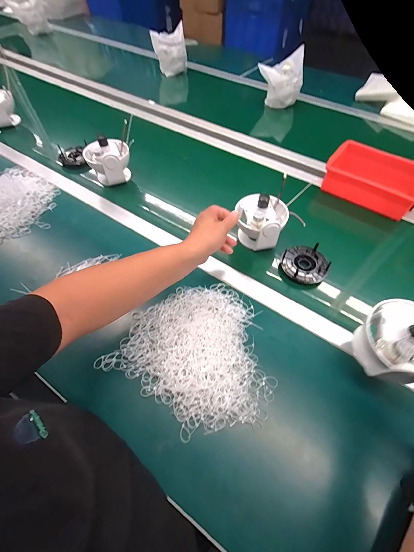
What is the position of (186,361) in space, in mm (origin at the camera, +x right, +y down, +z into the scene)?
(-33, 144, 419)

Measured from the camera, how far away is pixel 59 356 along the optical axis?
471mm

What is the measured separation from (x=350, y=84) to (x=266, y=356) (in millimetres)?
1198

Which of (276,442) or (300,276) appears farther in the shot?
(300,276)

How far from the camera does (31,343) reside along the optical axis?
287 mm

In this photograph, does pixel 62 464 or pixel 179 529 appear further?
pixel 179 529

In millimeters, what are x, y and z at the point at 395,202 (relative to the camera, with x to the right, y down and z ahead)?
(464, -178, 616)

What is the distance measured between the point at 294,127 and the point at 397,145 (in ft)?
1.381

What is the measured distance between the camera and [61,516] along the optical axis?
0.651 feet

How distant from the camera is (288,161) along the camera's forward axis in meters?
0.856

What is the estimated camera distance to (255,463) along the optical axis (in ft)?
1.153

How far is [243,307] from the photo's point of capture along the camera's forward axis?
0.502 m

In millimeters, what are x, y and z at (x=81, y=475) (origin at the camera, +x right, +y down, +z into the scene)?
(-122, 195, 243)

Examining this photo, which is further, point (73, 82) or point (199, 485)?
point (73, 82)

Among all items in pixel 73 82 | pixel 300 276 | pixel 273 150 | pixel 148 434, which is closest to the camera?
pixel 148 434

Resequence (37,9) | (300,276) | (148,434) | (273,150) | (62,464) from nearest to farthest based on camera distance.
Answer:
1. (62,464)
2. (148,434)
3. (300,276)
4. (273,150)
5. (37,9)

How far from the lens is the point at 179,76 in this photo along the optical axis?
1218 mm

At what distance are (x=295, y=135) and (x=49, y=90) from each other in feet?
3.456

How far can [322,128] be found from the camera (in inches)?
42.80

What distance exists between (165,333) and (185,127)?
2.688 feet

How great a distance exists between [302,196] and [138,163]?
493 mm

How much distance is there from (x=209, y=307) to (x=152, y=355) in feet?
0.432

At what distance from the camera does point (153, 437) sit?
379 mm
